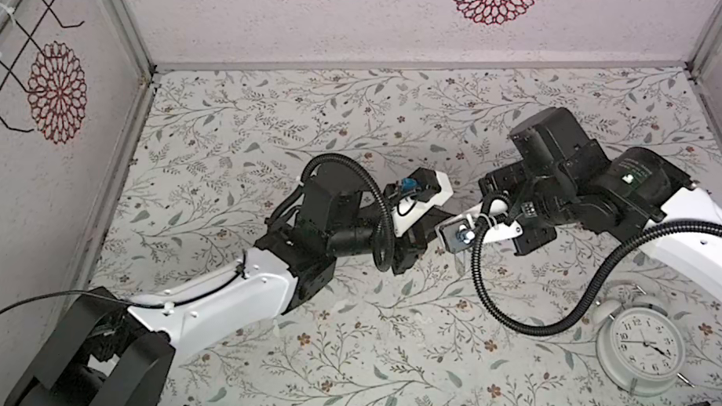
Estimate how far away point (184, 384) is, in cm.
83.5
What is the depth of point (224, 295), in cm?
53.9
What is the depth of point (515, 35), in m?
1.235
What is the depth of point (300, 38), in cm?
122.6
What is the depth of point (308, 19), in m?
1.185
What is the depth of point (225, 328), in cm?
54.9
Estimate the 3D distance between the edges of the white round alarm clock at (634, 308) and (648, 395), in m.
0.114
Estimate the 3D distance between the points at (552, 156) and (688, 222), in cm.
13.8
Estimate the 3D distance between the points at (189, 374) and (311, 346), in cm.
17.8
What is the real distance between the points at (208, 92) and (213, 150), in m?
0.153
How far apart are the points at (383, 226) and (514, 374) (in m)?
0.332
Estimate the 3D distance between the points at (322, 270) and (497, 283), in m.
0.389
